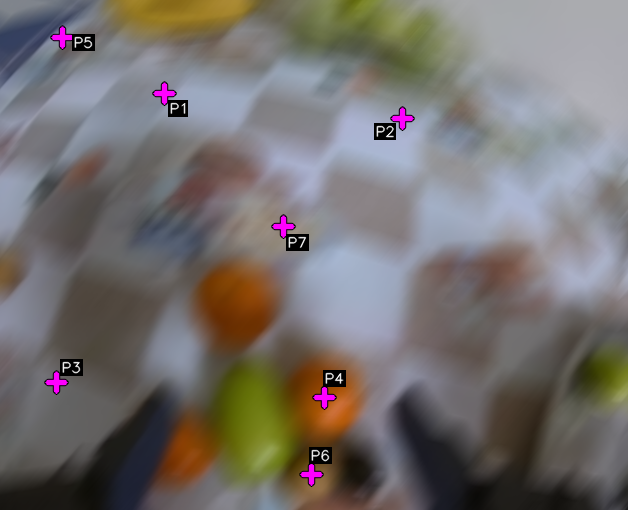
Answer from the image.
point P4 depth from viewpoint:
0.142 m
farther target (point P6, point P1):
point P1
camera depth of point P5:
0.296 m
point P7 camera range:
0.211 m
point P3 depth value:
0.148 m
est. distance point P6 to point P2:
0.263 m
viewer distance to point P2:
0.273 m
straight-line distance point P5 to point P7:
0.404 m
